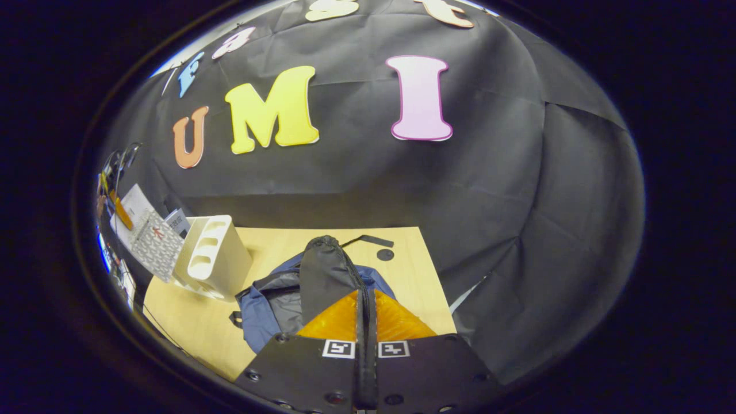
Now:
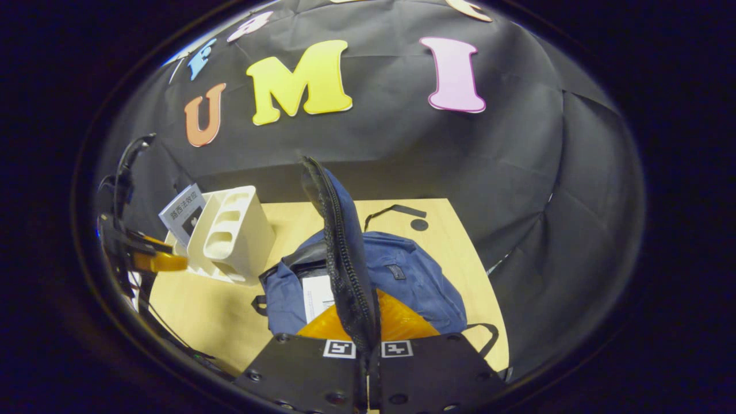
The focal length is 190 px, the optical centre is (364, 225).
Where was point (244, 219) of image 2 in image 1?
[221, 246]
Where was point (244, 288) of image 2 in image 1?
[223, 304]
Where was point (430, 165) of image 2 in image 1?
[397, 195]
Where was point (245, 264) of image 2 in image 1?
[224, 284]
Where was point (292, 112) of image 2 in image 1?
[265, 144]
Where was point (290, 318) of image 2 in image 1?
[261, 332]
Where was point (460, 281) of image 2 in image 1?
[419, 310]
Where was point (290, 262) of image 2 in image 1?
[260, 286]
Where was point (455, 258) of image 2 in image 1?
[416, 289]
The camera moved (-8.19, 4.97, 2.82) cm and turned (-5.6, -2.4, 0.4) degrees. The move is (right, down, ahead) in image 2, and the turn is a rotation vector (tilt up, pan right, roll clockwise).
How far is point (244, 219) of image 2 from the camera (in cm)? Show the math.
Match in image 1: (221, 246)
Lens distortion: too large to triangulate
Estimated depth ≈ 39.9 cm
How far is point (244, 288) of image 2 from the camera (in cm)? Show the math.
Match in image 1: (223, 304)
Lens distortion: too large to triangulate
Estimated depth ≈ 42.4 cm
